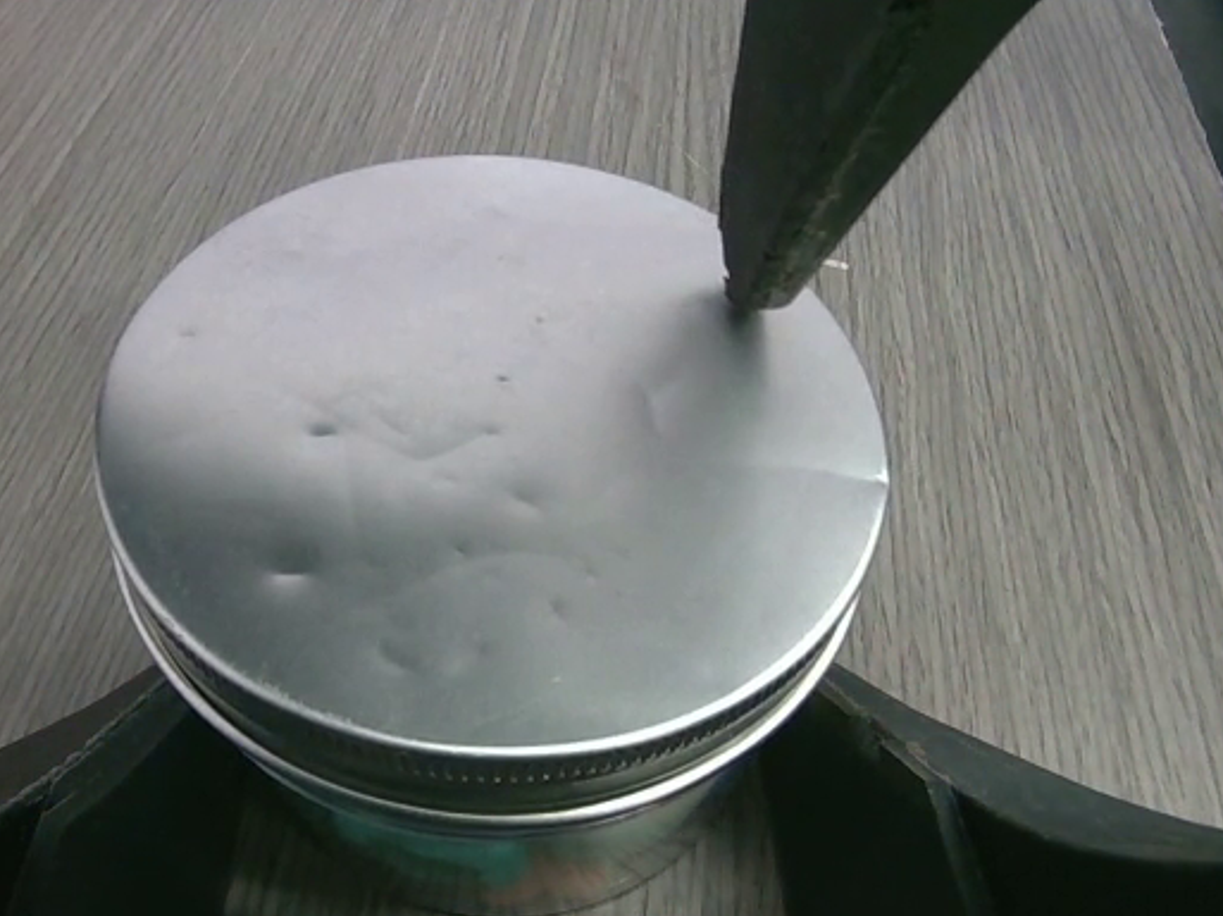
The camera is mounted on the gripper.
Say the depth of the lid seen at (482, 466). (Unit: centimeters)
9.1 centimeters.
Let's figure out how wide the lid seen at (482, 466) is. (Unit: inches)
3.0 inches.
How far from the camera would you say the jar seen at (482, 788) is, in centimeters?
8.0 centimeters.
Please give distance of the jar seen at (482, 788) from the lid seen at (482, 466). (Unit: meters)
0.030 meters.
